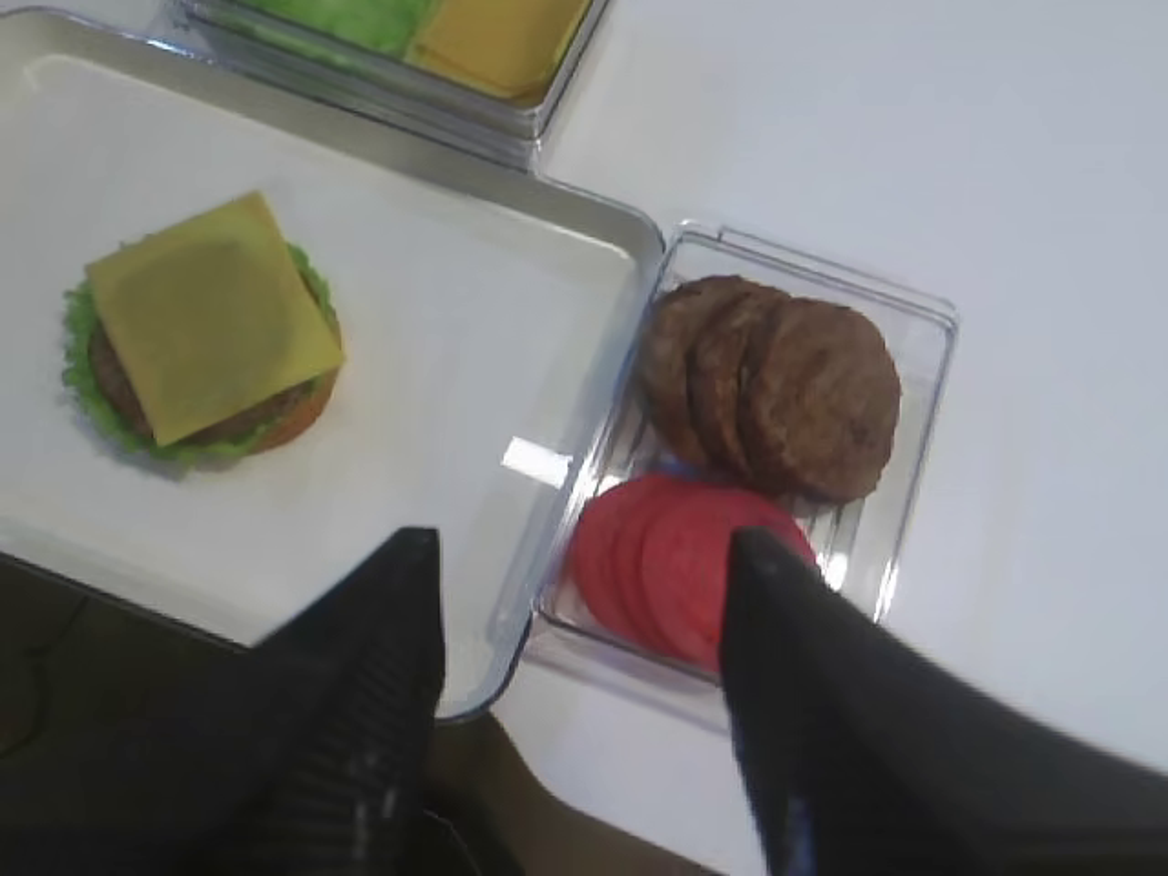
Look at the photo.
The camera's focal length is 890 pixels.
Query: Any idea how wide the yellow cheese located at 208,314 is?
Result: 7.9 cm.
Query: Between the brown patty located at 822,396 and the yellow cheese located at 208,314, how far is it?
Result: 26.6 cm.
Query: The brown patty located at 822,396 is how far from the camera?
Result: 39.0 cm.
